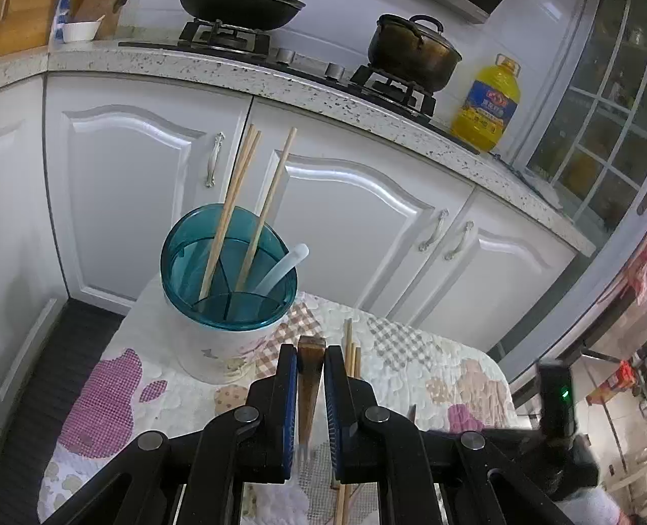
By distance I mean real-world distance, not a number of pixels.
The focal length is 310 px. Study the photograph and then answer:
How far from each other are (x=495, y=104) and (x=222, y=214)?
94.6cm

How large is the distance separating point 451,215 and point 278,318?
18.89 inches

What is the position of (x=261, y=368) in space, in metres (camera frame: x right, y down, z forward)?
(-0.069, 0.117, 0.327)

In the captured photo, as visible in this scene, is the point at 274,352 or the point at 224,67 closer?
the point at 274,352

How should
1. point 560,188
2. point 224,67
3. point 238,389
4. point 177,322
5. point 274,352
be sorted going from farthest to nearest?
point 560,188
point 224,67
point 274,352
point 238,389
point 177,322

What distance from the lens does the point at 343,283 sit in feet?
2.301

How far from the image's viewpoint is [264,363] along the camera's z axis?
33.3 centimetres

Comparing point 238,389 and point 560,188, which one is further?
point 560,188

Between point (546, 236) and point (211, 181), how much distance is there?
29.97 inches

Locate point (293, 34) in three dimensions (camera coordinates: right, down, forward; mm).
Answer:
(-85, -738, 802)

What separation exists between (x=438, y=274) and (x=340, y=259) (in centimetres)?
23.7

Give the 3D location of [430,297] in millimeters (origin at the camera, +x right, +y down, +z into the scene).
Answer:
(268, 85, 742)

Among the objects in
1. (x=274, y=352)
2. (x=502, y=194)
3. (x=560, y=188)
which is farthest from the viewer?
(x=560, y=188)

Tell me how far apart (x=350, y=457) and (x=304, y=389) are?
0.185 ft

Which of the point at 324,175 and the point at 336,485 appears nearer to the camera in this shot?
the point at 336,485

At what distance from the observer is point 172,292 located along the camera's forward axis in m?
0.216

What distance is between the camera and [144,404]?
0.240 m

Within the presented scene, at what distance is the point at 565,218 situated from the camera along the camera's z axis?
0.599 m

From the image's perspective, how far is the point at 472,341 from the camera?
88.0 cm

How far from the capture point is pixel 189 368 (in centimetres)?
27.4

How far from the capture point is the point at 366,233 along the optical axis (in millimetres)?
618

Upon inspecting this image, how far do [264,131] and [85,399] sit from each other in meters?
0.461

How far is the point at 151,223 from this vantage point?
57.9 cm
